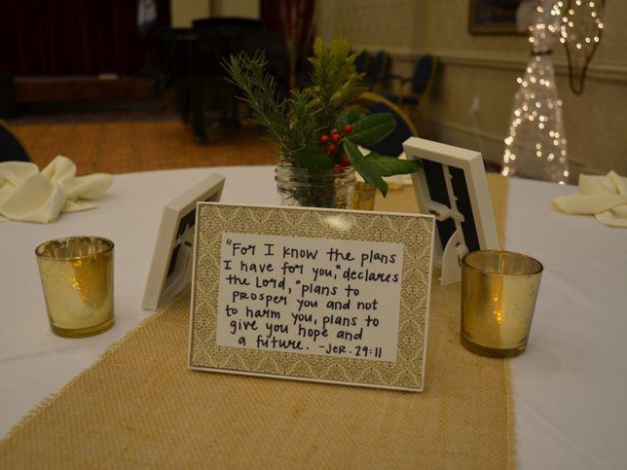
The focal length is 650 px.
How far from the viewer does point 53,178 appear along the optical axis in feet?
4.46

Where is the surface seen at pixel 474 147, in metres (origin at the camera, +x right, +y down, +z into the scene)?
(1.43, -0.78, 5.78)

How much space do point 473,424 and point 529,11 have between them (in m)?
4.49

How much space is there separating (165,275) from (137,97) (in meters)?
8.68

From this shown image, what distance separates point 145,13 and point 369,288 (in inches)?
367

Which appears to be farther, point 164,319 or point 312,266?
point 164,319

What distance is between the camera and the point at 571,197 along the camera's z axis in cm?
130

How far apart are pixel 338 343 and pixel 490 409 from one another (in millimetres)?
161

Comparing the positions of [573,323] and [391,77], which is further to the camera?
[391,77]

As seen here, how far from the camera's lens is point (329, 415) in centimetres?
62

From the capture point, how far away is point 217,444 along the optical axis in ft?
1.89

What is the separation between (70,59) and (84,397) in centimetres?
956

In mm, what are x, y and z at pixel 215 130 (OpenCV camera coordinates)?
(-1042, -1109, 6906)

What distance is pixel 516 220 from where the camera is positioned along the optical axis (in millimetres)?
1284

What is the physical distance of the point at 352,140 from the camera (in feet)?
2.66

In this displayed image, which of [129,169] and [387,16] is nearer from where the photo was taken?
[129,169]

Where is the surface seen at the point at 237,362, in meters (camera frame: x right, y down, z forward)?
(-0.08, 0.14, 0.69)

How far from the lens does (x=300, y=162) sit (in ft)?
2.59

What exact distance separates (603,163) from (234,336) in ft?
13.0

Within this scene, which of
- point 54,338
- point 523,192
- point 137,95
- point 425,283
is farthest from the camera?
point 137,95

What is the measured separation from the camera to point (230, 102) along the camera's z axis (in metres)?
7.31

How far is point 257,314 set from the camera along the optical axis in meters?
0.69

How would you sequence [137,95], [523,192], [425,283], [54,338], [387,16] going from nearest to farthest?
[425,283] < [54,338] < [523,192] < [387,16] < [137,95]
